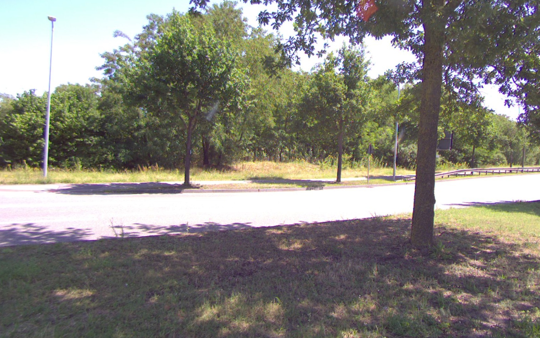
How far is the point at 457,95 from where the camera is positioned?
8.02 metres

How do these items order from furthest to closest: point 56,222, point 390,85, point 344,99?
point 344,99 → point 56,222 → point 390,85

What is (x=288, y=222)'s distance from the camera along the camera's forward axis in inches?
326

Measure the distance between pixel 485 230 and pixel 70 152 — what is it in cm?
2521

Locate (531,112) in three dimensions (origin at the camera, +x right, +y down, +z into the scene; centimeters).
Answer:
(517, -107, 666)

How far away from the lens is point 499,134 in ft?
141

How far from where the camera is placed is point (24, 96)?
2325 cm

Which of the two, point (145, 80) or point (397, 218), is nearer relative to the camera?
point (397, 218)

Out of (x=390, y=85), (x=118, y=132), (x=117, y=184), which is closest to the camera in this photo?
(x=390, y=85)

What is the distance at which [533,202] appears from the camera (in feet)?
41.0

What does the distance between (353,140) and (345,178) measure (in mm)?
13939

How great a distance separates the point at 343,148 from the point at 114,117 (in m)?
26.2

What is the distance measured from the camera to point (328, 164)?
3666 centimetres

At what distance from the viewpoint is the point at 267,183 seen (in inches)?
758

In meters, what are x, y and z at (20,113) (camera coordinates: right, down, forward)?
(-16.81, -3.59, 22.81)

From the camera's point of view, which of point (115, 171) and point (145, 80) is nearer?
point (145, 80)

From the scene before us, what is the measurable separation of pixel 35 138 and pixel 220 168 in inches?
518

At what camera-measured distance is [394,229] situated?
22.4ft

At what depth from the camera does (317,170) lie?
29670 millimetres

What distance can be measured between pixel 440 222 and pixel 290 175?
18471 mm

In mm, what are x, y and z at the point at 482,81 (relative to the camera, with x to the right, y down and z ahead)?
(3852, -1524, 6100)

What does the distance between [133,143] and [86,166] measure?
138 inches

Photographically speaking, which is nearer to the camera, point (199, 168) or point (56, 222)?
point (56, 222)
